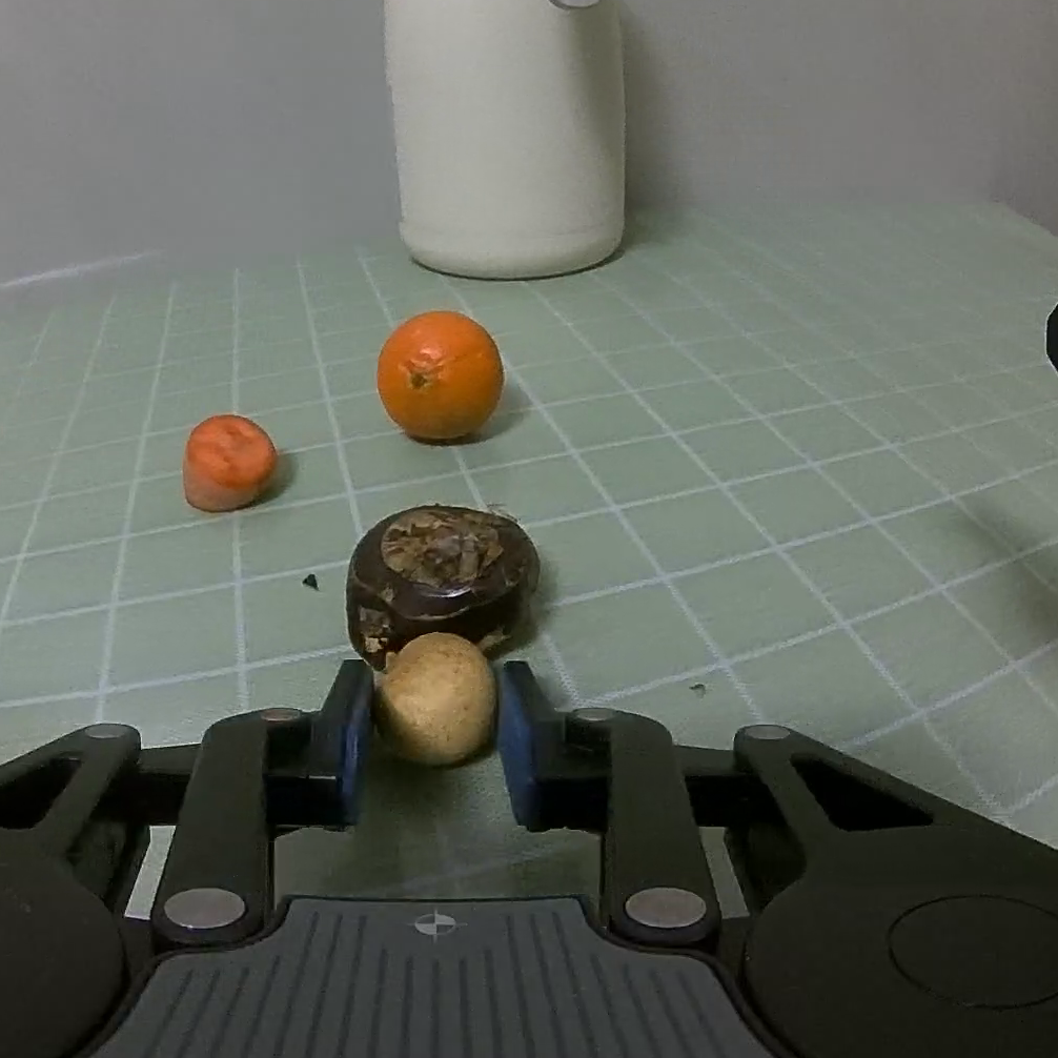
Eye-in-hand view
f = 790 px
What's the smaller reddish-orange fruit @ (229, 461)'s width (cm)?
3.0 centimetres
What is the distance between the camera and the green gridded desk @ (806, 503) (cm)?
22.4 centimetres
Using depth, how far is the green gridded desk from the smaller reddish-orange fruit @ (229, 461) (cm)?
17.9 centimetres
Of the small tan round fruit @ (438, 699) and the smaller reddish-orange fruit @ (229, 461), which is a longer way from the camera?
The smaller reddish-orange fruit
